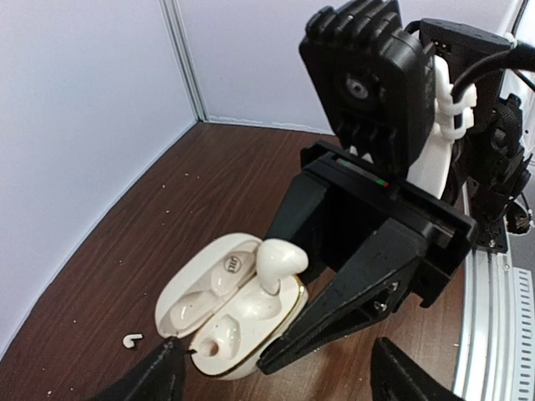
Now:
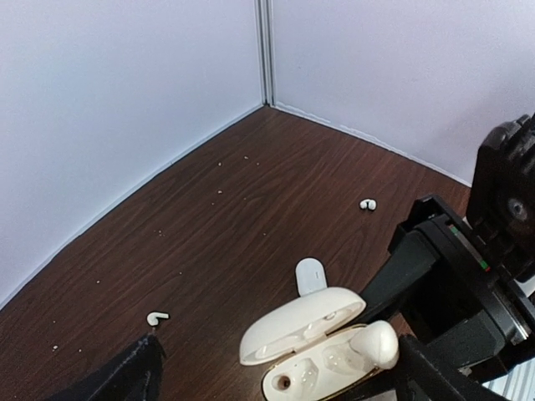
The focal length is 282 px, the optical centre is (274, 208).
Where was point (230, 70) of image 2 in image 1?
[157, 96]
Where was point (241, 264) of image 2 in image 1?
hidden
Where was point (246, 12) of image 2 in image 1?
[160, 38]
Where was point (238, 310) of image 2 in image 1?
hidden
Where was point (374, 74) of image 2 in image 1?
[290, 66]
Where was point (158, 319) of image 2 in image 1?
[133, 341]
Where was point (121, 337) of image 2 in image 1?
[105, 366]
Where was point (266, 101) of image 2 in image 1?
[198, 118]
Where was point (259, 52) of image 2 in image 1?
[181, 72]
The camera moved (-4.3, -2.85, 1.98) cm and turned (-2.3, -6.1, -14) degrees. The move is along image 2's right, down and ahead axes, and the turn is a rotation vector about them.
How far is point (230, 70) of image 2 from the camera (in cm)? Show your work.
Same point in image 1: (157, 96)
Lens distortion: too large to triangulate
Depth by eye ≈ 65.0 cm
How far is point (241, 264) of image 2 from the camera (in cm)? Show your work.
Same point in image 1: hidden, so can't triangulate
Depth by eye ≈ 42.1 cm
